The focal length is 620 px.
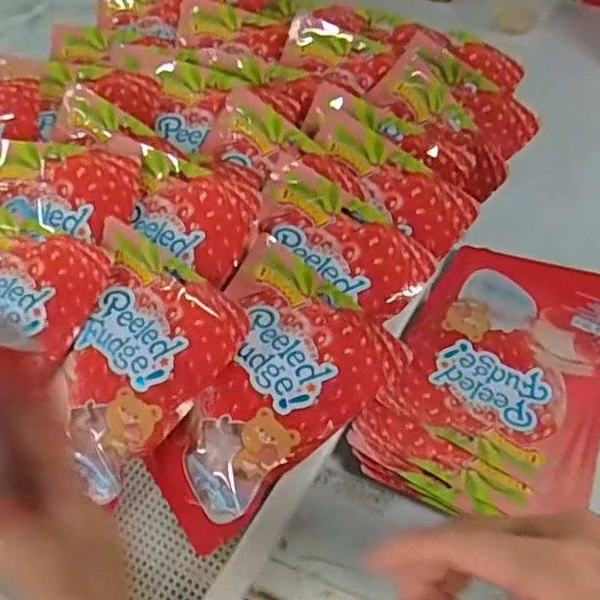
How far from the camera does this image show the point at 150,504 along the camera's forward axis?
46.4 centimetres

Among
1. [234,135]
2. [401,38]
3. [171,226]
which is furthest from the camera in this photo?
[401,38]

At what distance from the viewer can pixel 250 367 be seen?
1.485ft

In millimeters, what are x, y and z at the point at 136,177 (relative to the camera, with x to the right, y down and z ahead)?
(-135, -96, 523)

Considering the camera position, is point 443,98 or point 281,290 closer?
point 281,290

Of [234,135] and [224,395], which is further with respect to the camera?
[234,135]

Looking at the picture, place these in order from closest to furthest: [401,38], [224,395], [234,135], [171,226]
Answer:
[224,395]
[171,226]
[234,135]
[401,38]

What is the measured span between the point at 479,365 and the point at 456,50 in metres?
0.339

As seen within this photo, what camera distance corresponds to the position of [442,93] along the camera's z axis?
0.587 m

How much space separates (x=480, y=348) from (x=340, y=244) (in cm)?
16.2

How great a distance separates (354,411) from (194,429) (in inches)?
4.86

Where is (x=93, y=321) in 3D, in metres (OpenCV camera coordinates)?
(-0.164, 0.020, 0.486)

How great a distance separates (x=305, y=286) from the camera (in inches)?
18.83

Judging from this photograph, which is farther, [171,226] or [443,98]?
[443,98]

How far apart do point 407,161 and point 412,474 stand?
0.256 m

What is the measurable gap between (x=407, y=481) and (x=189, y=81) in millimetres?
415

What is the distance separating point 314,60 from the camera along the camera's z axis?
66.4 centimetres

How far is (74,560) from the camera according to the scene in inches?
10.25

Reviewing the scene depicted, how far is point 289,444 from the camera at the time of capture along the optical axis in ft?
1.440

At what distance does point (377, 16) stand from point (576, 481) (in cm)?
53.0

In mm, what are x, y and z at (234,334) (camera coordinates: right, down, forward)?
(-49, 28, 450)

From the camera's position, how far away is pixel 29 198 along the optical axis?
1.768 ft

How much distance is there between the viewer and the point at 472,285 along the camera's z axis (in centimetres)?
60.0
